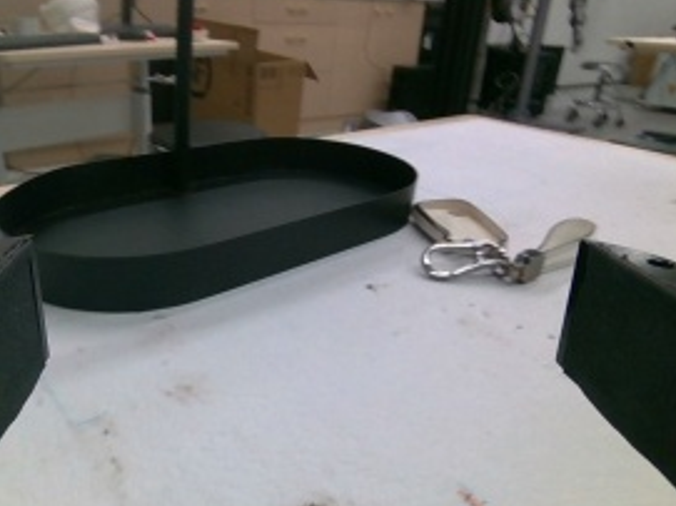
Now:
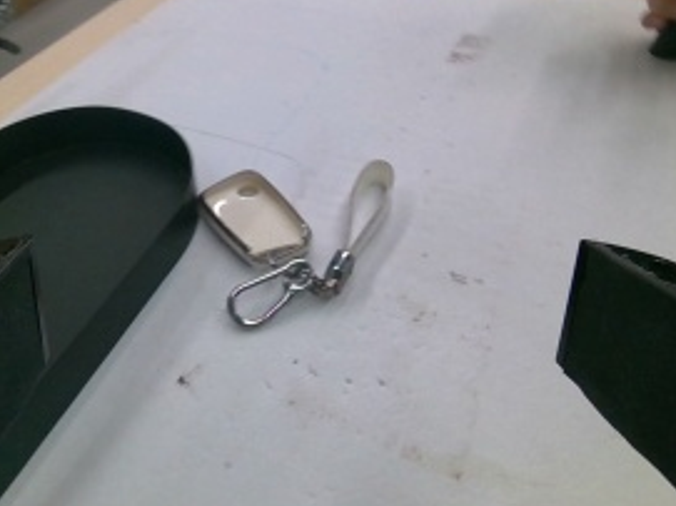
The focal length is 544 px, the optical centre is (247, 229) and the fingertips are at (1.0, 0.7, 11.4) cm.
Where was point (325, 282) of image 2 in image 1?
[513, 264]
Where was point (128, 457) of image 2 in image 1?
[315, 307]
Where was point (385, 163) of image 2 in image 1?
[588, 222]
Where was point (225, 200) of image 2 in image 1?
[436, 212]
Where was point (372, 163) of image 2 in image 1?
[575, 219]
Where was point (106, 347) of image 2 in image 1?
[313, 255]
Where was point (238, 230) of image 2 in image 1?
[442, 223]
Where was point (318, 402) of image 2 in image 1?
[486, 329]
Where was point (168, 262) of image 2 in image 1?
[375, 234]
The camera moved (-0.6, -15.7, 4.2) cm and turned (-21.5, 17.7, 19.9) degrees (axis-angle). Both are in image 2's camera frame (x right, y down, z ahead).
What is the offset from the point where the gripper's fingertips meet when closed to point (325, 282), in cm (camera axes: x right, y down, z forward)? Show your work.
Match in image 1: (513, 264)
Lens distortion: small
With the camera's turn undone = (513, 264) rotated by (21.5, -17.7, -19.9) degrees = (301, -1)
Disparity in y = -1 − 282 = -283 px
Pixels from centre = -1 − 229 = -230 px
Depth = (focal length × move down − pixels from centre × move ahead) / disparity = (544 × (-15.7) − (-230) × 4.2) / (-283) = (-8540.8 − (-966)) / (-283) = -7574.8 / (-283) = 26.8 cm
Right of the camera = (x − centre x) × depth / focal length = (325 − 247) × 26.8 / 544 = 3.8 cm
Down from the camera = (y − centre y) × depth / focal length = (282 − 229) × 26.8 / 544 = 2.6 cm
From the fingertips = (right, down, depth) − fingertips = (3.8, 2.6, 26.8) − (1.0, 0.7, 11.4) = (2.8, 1.9, 15.4) cm
Would closing now pinch that exact spot? no
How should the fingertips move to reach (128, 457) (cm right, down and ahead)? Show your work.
Match in image 1: (315, 307)
Lens distortion: small
With the camera's turn undone = (315, 307) rotated by (21.5, -17.7, -19.9) degrees = (133, 104)
Disparity in y = 104 − 457 = -353 px
Pixels from centre = 104 − 229 = -125 px
Depth = (focal length × move down − pixels from centre × move ahead) / disparity = (544 × (-15.7) − (-125) × 4.2) / (-353) = (-8540.8 − (-525)) / (-353) = -8015.8 / (-353) = 22.7 cm
Right of the camera = (x − centre x) × depth / focal length = (128 − 247) × 22.7 / 544 = -5.0 cm
Down from the camera = (y − centre y) × depth / focal length = (457 − 229) × 22.7 / 544 = 9.5 cm
From the fingertips = (right, down, depth) − fingertips = (-5.0, 9.5, 22.7) − (1.0, 0.7, 11.4) = (-6.0, 8.8, 11.3) cm
Would closing now pinch that exact spot? no
